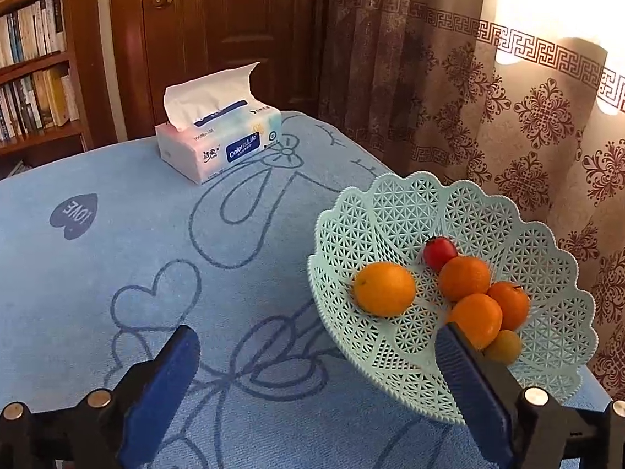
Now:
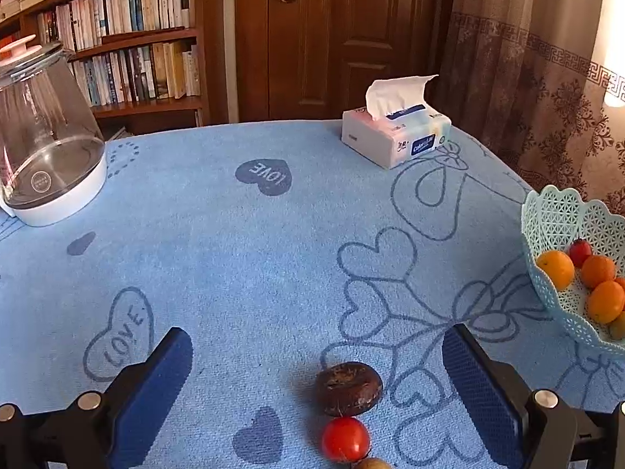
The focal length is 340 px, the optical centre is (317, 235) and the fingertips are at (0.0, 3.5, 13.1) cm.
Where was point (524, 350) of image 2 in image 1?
[331, 407]
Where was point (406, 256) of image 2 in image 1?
[185, 296]
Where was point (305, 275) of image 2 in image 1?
[77, 331]
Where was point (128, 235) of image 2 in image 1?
out of view
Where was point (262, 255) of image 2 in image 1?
[46, 311]
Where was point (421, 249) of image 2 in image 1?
[207, 284]
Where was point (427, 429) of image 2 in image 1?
out of view
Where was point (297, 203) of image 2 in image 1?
[89, 246]
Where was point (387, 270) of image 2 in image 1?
[159, 317]
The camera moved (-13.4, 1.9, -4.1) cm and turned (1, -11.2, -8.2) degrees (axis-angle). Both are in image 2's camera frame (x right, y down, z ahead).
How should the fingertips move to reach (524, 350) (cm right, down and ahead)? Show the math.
Match in image 1: (331, 407)
Lens distortion: too large to triangulate
Depth by eye ≈ 22.0 cm
Right of the camera ≈ 16.3 cm
Down from the camera ≈ 9.1 cm
From the fingertips = (right, down, depth) − fingertips = (16.3, 9.1, 22.0) − (0.0, 3.5, 13.1) = (16.3, 5.6, 8.9) cm
Is that point where the fingertips would close? no
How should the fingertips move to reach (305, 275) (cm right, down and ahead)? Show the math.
Match in image 1: (77, 331)
Lens distortion: too large to triangulate
Depth by eye ≈ 27.1 cm
Right of the camera = (x − centre x) × depth ÷ focal length = (305 − 317) × 27.1 ÷ 340 = -1.0 cm
Down from the camera = (y − centre y) × depth ÷ focal length = (275 − 235) × 27.1 ÷ 340 = 3.2 cm
From the fingertips = (right, down, depth) − fingertips = (-1.0, 3.2, 27.1) − (0.0, 3.5, 13.1) = (-1.0, -0.3, 14.0) cm
Is that point where the fingertips would close? no
